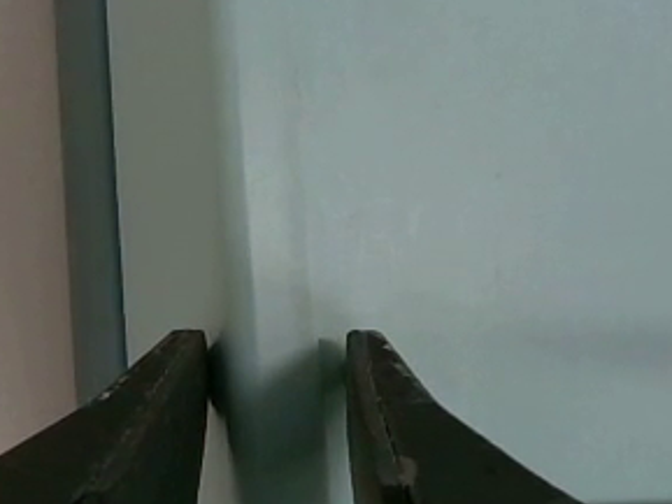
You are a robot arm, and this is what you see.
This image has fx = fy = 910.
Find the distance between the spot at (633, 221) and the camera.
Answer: 7.0 inches or so.
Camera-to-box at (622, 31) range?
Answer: The camera is 7.2 inches from the box at (622, 31).
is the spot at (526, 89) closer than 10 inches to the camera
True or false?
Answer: true
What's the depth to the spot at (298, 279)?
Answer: I'd estimate 5.4 inches.
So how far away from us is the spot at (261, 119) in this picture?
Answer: I'd say 5.5 inches.
